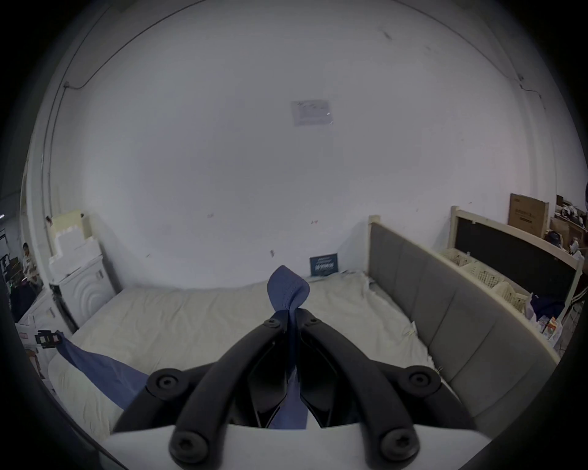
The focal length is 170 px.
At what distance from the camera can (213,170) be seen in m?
0.91

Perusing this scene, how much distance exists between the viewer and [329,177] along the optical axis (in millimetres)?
950

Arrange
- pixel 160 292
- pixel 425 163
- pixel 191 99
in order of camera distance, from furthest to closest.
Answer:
pixel 160 292 → pixel 425 163 → pixel 191 99

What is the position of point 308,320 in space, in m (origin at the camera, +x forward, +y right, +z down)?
(0.088, 0.008, 0.047)

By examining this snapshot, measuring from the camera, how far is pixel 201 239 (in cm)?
102.1

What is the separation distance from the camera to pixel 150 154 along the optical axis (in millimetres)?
837

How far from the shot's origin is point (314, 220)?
101.9 centimetres

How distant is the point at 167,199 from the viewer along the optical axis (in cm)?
93.8

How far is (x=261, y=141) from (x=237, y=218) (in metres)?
0.47

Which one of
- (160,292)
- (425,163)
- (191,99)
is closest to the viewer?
(191,99)

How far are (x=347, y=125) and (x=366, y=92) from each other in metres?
0.30

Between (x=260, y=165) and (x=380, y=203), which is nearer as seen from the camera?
(x=260, y=165)

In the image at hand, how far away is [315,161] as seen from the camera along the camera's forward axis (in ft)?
3.02

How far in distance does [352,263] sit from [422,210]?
652 mm

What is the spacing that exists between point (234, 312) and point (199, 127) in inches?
42.77

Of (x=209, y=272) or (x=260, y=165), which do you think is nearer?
(x=260, y=165)

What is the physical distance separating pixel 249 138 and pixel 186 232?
71.3cm

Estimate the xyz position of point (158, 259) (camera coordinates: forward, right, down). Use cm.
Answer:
(104.8, -102.3, 18.0)

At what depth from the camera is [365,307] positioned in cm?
68.4

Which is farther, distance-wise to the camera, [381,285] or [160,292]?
[160,292]

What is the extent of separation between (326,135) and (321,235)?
0.60 meters

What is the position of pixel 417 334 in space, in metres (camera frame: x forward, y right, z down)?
(0.460, 0.447, 0.359)

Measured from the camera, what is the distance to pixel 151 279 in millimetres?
1093
